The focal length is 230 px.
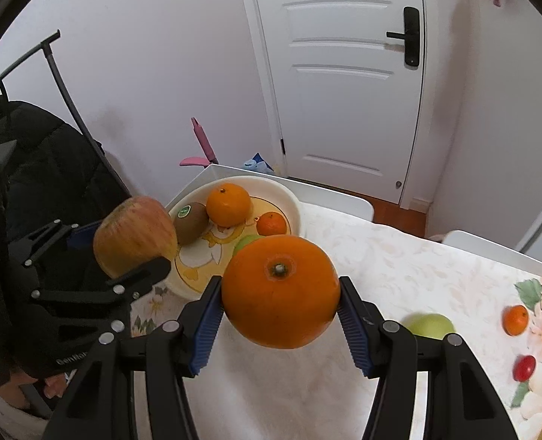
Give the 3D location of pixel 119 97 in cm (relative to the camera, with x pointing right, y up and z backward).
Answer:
(-47.3, 37.8, -52.4)

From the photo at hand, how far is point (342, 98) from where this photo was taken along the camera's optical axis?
0.953 meters

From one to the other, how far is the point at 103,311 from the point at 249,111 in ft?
3.849

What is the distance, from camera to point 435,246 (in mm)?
235

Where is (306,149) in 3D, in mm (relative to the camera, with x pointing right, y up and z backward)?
(211, 417, -1308)

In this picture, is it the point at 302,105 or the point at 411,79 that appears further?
the point at 302,105

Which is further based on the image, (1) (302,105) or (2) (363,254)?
(1) (302,105)

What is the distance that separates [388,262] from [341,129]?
1022 millimetres

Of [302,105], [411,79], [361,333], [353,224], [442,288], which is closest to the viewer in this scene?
[361,333]

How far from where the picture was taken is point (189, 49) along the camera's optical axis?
65.8cm

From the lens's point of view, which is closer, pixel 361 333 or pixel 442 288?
pixel 361 333

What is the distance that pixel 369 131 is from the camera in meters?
1.012

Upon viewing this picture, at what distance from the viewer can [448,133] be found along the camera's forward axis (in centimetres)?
76.3

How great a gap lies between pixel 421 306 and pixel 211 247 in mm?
266

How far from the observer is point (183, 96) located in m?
0.738

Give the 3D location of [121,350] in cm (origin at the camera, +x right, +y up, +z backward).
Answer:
(-5.5, -4.7, -6.0)

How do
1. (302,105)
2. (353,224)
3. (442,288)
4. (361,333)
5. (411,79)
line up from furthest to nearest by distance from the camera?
(302,105) > (411,79) > (353,224) > (442,288) > (361,333)

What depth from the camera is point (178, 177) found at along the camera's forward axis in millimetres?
855

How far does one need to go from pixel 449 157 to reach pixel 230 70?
43.03 inches

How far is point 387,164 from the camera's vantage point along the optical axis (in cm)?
108.7

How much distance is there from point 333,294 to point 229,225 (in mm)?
221

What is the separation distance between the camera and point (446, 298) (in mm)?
192

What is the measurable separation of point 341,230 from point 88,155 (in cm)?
59.1
